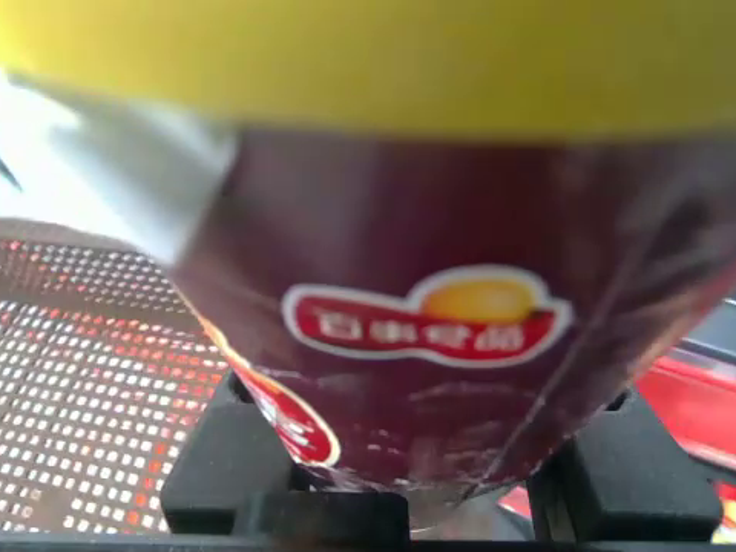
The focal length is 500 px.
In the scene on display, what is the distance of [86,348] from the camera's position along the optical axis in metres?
0.39

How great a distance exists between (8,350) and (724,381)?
47.8 cm

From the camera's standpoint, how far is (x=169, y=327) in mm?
390

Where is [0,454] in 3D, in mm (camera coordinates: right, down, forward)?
(-264, 129, 352)

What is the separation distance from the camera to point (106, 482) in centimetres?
33.1

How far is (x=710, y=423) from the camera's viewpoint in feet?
0.67

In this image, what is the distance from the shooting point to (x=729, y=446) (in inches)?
8.10

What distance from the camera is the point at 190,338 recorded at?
383mm

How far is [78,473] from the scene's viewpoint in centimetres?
33.7

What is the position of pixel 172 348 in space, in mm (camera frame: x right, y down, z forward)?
(-149, 56, 379)

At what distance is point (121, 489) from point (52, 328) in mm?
155

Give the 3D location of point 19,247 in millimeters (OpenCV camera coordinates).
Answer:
(-261, -21, 370)

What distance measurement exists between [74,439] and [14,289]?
5.80 inches

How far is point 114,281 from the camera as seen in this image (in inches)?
14.86

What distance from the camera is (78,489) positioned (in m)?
0.33
